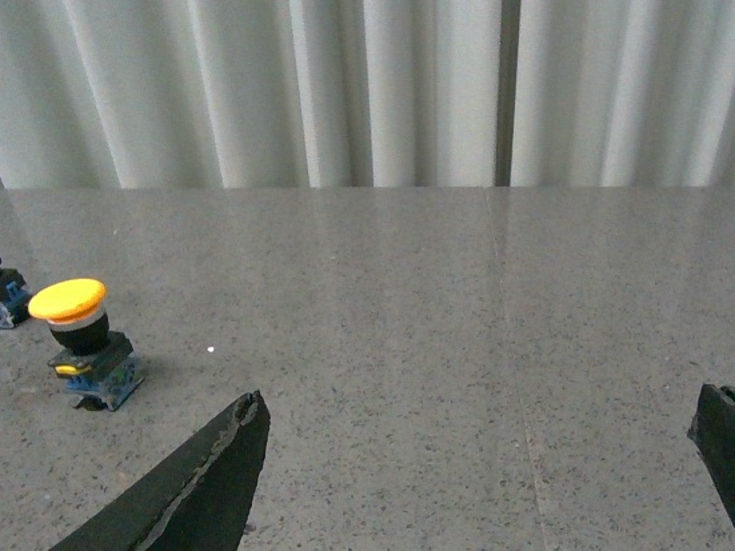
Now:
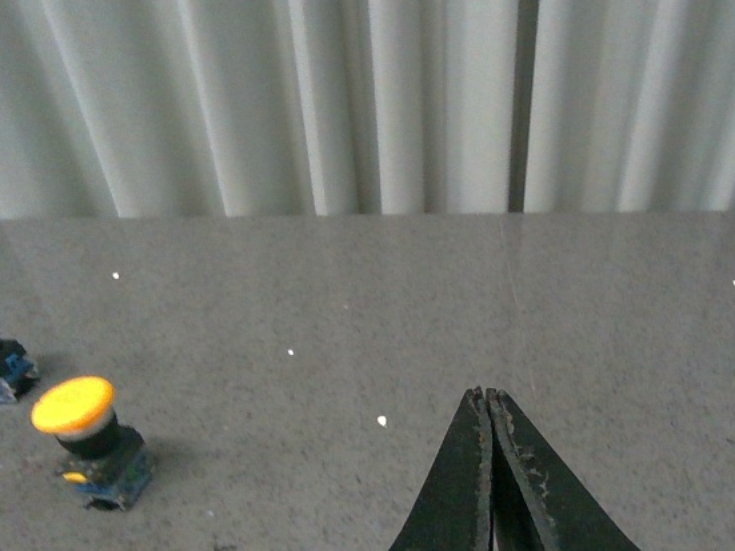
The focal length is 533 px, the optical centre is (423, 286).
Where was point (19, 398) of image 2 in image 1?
[16, 325]
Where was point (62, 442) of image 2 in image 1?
[55, 333]
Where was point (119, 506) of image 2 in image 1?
[107, 406]
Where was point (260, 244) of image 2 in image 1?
[255, 209]
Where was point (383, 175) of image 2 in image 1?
[375, 149]
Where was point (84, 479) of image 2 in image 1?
[75, 371]
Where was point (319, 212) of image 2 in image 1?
[313, 185]
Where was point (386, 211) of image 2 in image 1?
[377, 185]
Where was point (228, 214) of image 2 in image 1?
[226, 186]
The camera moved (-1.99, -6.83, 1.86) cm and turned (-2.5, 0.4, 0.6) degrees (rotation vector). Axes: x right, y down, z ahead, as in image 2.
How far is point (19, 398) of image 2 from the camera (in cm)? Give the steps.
In image 1: (16, 325)
Lens distortion: small
Corrected for the turn = (16, 325) rotated by (2.5, -0.4, -0.6) degrees = (11, 306)
Disparity in y = 306 - 398 = -92 px
Pixels from centre = 306 - 286 = 20 px
Depth = (focal length * move down - pixels from centre * move ahead) / disparity = (533 * (-6.83) - 20 * 1.86) / (-92) = (-3640.39 - 37.2) / (-92) = -3677.59 / (-92) = 40.0 cm
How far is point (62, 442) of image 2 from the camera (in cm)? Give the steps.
In image 1: (55, 333)
Lens distortion: small
Corrected for the turn = (55, 333) rotated by (2.5, -0.4, -0.6) degrees = (51, 314)
Disparity in y = 314 - 442 = -128 px
Pixels from centre = 314 - 286 = 28 px
Depth = (focal length * move down - pixels from centre * move ahead) / disparity = (533 * (-6.83) - 28 * 1.86) / (-128) = (-3640.39 - 52.08) / (-128) = -3692.47 / (-128) = 28.8 cm
